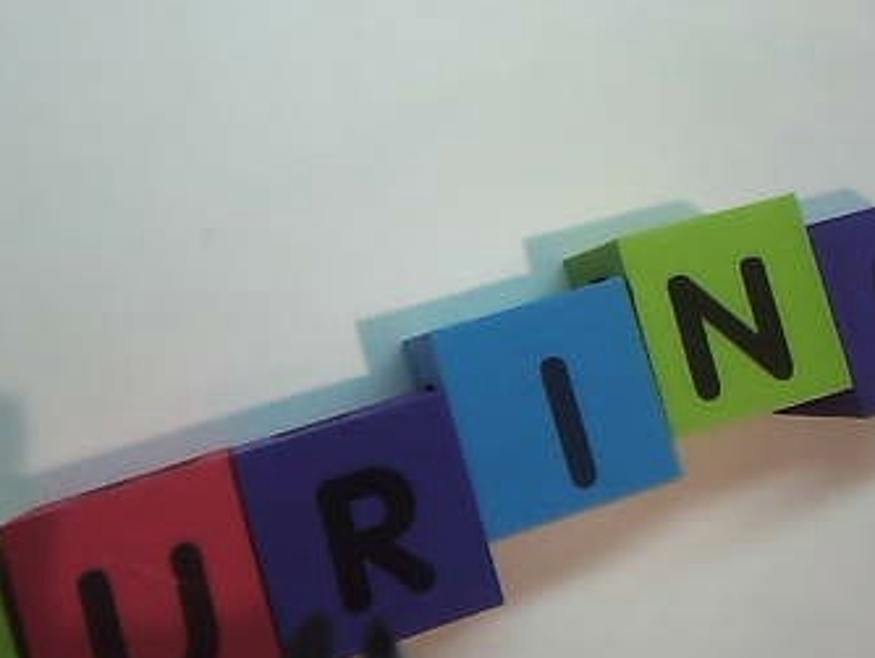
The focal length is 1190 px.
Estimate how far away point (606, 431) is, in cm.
28.3
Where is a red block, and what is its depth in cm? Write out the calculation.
Pixel: (137, 580)
Edges: (25, 640), (258, 569)
Span in pixels = √((258 − 25)² + (640 − 569)²) = 244 px
Actual span ≈ 5.0 cm
Depth = focal length × actual span ÷ span in pixels = 1190 × 5.0 ÷ 244 = 24.4 cm
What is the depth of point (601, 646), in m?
0.32
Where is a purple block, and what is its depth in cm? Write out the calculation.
Pixel: (360, 499)
Edges: (334, 418), (397, 635)
Span in pixels = √((397 − 334)² + (635 − 418)²) = 226 px
Actual span ≈ 5.0 cm
Depth = focal length × actual span ÷ span in pixels = 1190 × 5.0 ÷ 226 = 26.3 cm
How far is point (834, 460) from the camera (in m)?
0.34
